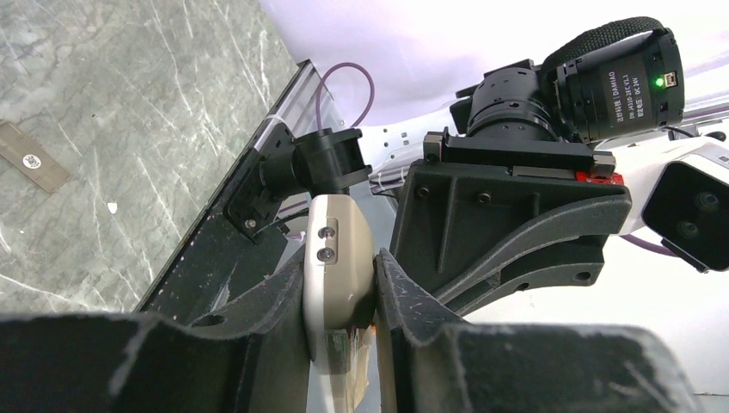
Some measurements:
The point at <123, 218> is how far from the camera? A rough figure will do.
Answer: Approximately 0.34 meters
Depth estimate for the point at <555, 86>, please. A rough figure will do.
Answer: Approximately 0.24 meters
Guess how far the point at <314, 260> is from the lens. A rough figure will do.
Answer: Approximately 0.11 meters
Which one is deeper in the image, the point at <551, 280> or the point at <154, 105>?
Answer: The point at <154, 105>
Guess how far the point at <167, 121> is from the lens. A rough figure will do.
Answer: Approximately 0.40 meters
Work out how far the point at <322, 191> is from the camera's viewpoint. A rough figure will do.
Answer: Approximately 0.45 meters
